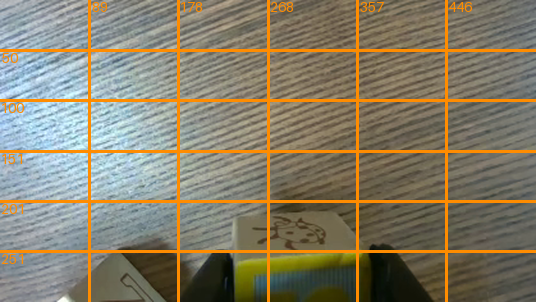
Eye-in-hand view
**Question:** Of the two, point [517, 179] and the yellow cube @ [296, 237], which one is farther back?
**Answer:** Point [517, 179].

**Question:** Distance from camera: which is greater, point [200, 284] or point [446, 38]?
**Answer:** Point [446, 38].

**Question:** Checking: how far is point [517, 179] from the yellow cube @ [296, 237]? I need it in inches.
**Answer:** 3.0 inches.

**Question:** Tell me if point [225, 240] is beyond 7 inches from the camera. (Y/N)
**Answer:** N.

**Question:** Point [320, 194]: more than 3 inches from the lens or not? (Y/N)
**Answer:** Y.

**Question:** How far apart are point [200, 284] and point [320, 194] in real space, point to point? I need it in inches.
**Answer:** 2.4 inches.

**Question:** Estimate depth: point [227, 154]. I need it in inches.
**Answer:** 5.2 inches.

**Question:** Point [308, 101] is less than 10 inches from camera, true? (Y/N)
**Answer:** Y.

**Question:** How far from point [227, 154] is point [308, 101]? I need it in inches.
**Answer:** 1.2 inches.

